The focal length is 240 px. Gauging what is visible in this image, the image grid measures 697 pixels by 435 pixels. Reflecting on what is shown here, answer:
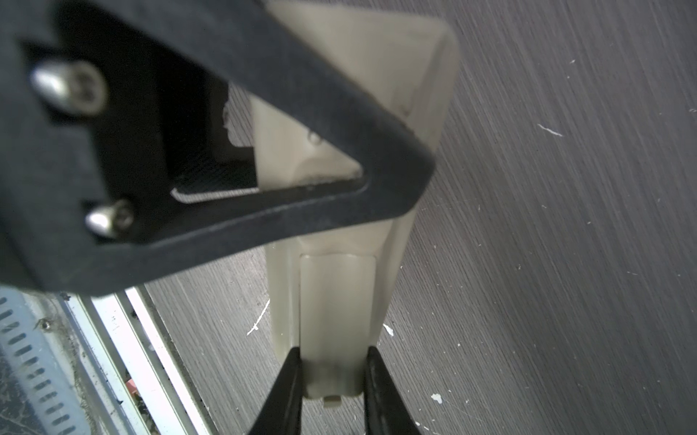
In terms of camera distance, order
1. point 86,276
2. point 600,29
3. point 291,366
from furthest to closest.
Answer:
point 600,29
point 291,366
point 86,276

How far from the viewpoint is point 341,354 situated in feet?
0.25

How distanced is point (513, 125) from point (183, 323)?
33.0 cm

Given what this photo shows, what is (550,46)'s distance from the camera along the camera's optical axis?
8.08 inches

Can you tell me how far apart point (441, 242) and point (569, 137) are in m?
0.14

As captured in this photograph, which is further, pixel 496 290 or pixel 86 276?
pixel 496 290

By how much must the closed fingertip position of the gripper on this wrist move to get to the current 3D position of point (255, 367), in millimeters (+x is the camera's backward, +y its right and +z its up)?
(-125, -68, -73)

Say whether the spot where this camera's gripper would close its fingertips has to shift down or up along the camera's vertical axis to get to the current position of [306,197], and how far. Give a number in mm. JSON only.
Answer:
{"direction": "up", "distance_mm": 55}

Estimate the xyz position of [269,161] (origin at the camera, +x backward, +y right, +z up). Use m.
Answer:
(-0.061, -0.016, 0.014)

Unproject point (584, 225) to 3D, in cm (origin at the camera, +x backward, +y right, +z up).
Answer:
(-21.3, 22.0, -0.4)

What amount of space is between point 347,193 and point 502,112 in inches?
8.80

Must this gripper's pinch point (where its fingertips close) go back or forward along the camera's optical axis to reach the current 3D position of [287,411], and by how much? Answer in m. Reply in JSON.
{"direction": "back", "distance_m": 0.035}

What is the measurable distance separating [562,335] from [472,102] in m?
0.21

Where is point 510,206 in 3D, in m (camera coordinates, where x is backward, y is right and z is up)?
(-0.212, 0.154, 0.012)

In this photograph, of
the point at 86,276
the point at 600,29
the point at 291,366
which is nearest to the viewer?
the point at 86,276

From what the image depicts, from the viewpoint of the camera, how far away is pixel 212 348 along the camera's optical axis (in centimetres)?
21.9

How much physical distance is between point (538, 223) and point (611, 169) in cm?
7.5

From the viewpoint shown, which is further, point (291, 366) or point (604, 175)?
point (604, 175)

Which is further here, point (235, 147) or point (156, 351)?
point (156, 351)

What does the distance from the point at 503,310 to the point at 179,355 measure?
0.29m

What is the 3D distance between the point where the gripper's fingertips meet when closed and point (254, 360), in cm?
15.7

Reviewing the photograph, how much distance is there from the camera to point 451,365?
0.22m

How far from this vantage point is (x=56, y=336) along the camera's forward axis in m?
0.21

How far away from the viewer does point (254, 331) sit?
21.8cm

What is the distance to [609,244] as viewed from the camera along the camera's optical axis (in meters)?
0.21

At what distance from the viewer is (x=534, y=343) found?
0.715ft

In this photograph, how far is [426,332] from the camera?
21.7cm
